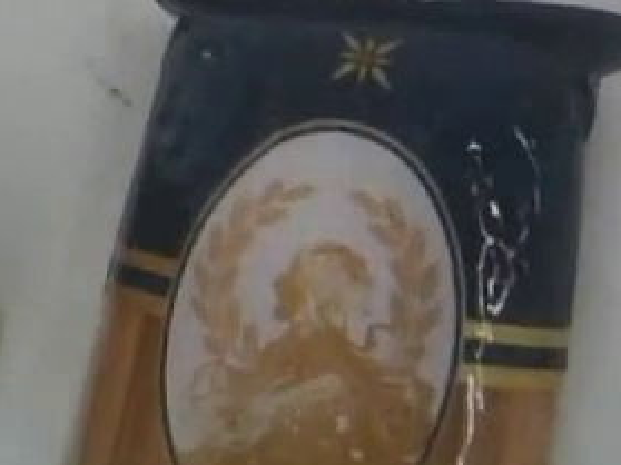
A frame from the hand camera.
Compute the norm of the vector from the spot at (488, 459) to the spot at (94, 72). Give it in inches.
4.8

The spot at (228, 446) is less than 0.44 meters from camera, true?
Yes.

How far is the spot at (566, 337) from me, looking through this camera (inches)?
8.1

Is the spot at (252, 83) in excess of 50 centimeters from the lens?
No.

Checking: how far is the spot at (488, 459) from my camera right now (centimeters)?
19.4

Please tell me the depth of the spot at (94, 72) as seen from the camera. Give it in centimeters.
24.7

